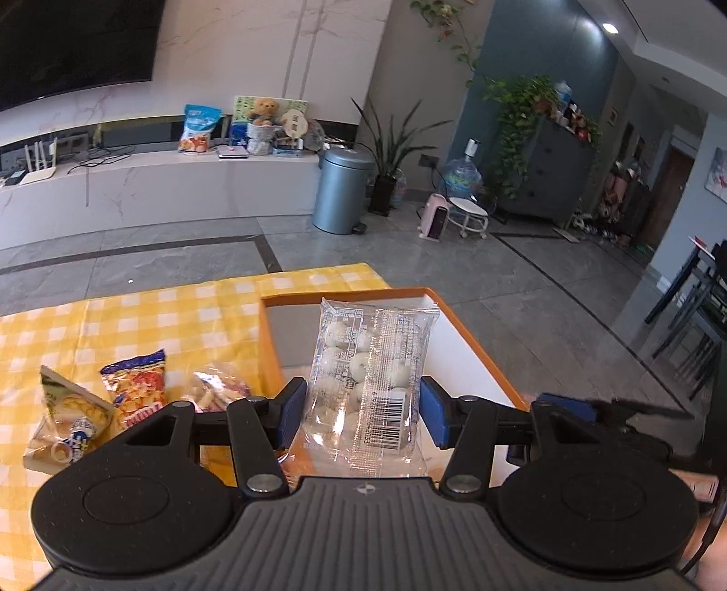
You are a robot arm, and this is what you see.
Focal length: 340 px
Query: In the real world, how wide is the grey bin in meters?
Result: 0.23m
Query: Distance of the teddy bear from the lens in meters?
Result: 1.45m
Query: What's the distance from my viewpoint to the grey bin in meters?
Result: 1.47m
